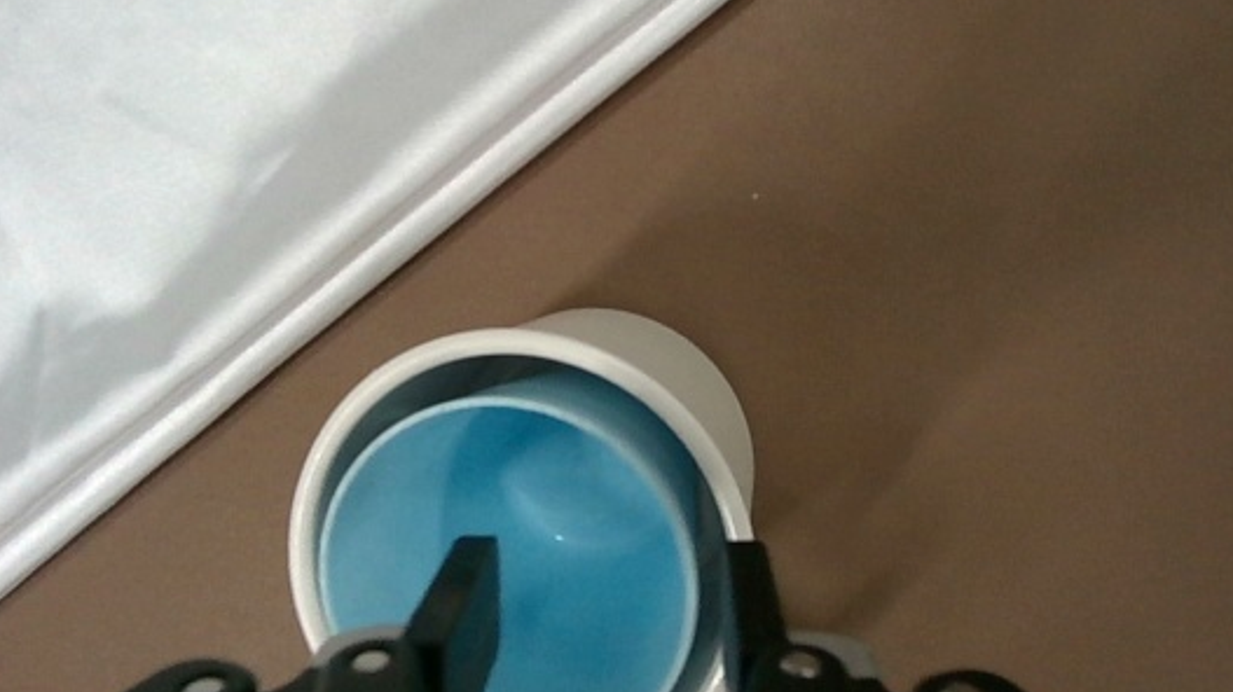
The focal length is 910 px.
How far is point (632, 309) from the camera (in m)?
0.251
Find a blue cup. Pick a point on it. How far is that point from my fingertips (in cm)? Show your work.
Where the fingertips would meet: pixel (607, 614), depth: about 16.4 cm
Blue cup: pixel (550, 461), depth: about 23.6 cm
Forward = object depth - fingertip depth = 23.6 - 16.4 = 7.2 cm
Right of the fingertips: about -1.9 cm
Down from the fingertips: about -1.3 cm
Straight-line distance = sqrt(forward^2 + right^2 + down^2) = sqrt(7.2^2 + (-1.9)^2 + (-1.3)^2) = 7.6 cm
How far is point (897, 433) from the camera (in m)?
0.242
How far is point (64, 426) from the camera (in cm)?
27.5
